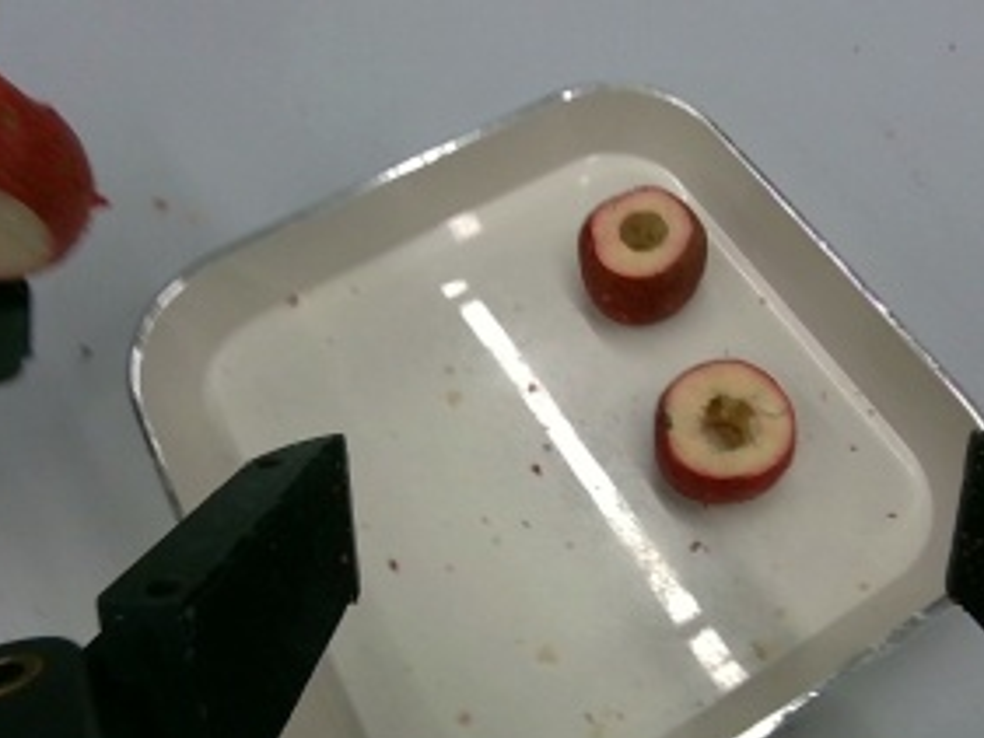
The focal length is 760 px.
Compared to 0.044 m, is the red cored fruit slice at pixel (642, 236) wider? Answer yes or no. no
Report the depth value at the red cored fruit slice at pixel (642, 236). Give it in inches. 7.0 in
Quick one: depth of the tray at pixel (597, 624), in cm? 15.5 cm
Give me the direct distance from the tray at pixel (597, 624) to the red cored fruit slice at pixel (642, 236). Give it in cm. 8.8 cm
